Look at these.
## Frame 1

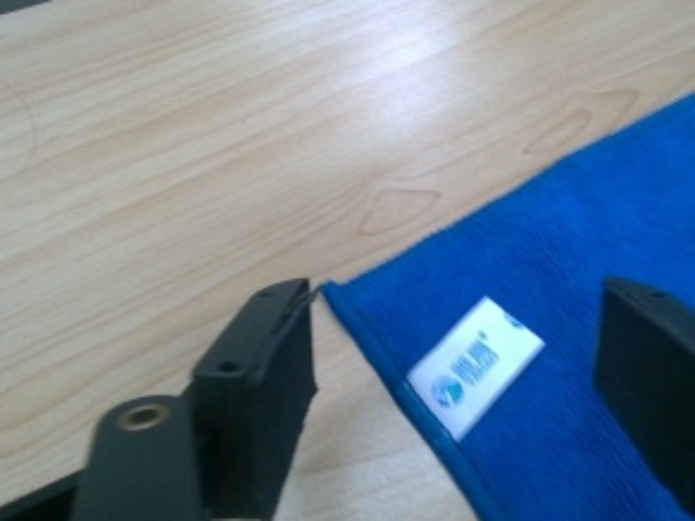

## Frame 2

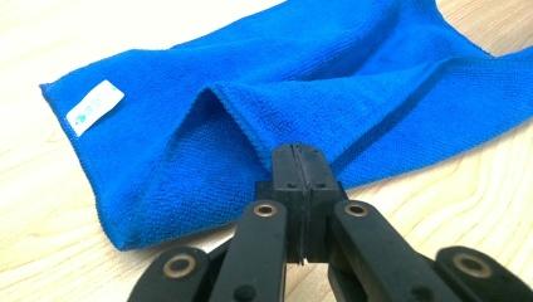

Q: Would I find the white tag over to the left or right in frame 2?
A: Left.
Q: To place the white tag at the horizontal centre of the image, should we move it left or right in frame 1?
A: Left.
